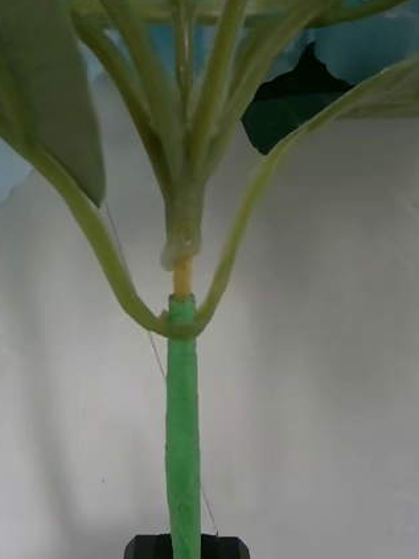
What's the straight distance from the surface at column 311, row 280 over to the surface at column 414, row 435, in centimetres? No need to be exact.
About 5cm
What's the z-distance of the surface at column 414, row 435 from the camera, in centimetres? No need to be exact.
About 13cm
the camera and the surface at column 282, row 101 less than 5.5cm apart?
No
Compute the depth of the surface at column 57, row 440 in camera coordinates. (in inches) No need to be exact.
About 4in
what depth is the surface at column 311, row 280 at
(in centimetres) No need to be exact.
About 12cm
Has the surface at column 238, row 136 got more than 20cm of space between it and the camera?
No
